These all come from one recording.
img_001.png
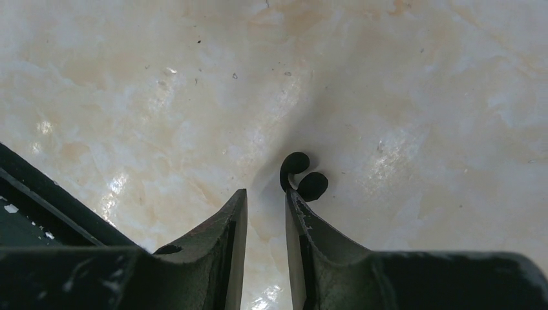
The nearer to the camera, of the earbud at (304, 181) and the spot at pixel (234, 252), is the spot at pixel (234, 252).
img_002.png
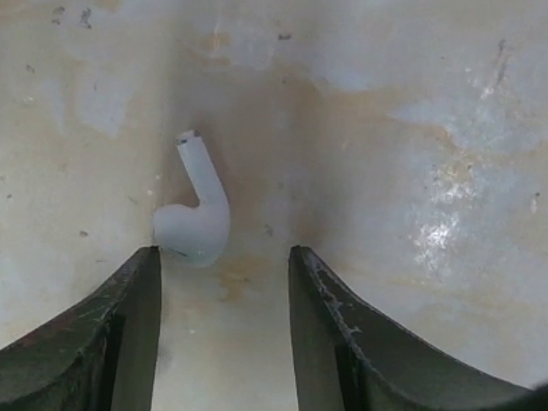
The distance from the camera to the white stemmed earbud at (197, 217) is 15 centimeters.
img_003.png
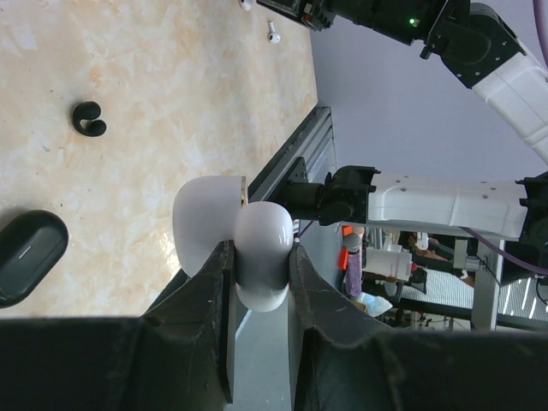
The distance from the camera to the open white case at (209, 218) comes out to 14 centimeters.
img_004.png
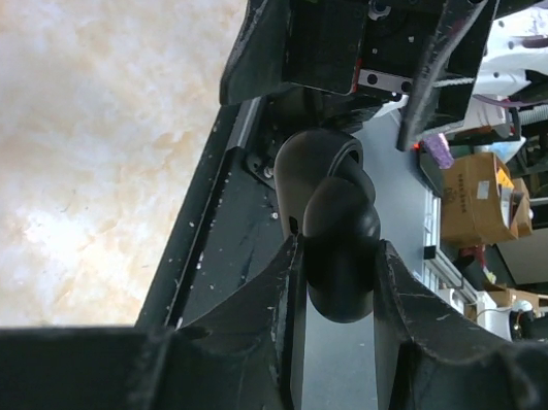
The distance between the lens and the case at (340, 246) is 12 centimeters.
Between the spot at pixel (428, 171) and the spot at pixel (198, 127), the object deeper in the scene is the spot at pixel (428, 171).
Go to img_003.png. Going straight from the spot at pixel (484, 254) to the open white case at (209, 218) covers 109 centimeters.
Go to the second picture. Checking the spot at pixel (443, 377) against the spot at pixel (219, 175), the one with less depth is the spot at pixel (443, 377).
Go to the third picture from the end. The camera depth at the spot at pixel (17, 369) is 7 centimeters.
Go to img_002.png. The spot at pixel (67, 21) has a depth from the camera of 14 centimeters.
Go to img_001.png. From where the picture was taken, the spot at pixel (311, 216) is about 10 centimeters away.
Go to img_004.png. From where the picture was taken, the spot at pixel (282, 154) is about 14 centimeters away.
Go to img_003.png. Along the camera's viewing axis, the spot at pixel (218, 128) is 45 centimeters out.
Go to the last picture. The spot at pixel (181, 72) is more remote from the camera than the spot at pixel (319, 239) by 36 centimeters.
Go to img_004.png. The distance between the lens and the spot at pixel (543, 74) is 47 centimeters.
